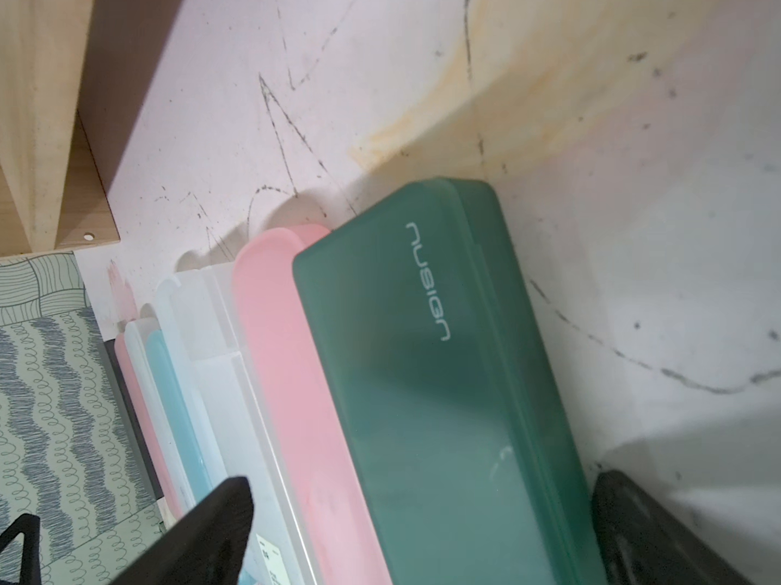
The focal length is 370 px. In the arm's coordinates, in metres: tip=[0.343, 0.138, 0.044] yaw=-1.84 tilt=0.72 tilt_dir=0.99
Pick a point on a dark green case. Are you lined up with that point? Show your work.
Dark green case: pixel (437, 391)
Where the gripper would land if lowered straight down: (429, 484)
Offset right in the image ~ 0.002 m
Offset up in the image ~ 0.026 m
Image right, in the arm's axes = (cos(yaw), sin(yaw)) = (cos(-1.84), sin(-1.84)) = (-0.266, -0.964)
Image up, in the arm's axes = (-sin(yaw), cos(yaw)) = (0.964, -0.266)
Move = offset right * image right + offset up * image up = 0.002 * (-0.266, -0.964) + 0.026 * (0.964, -0.266) = (0.025, -0.009) m
New position = tip + move = (0.343, 0.138) + (0.025, -0.009) = (0.368, 0.129) m
Length of the move = sqrt(0.025**2 + (-0.009)**2) = 0.027 m
Lined up (within 0.02 m)? 0.027 >= 0.02, so no
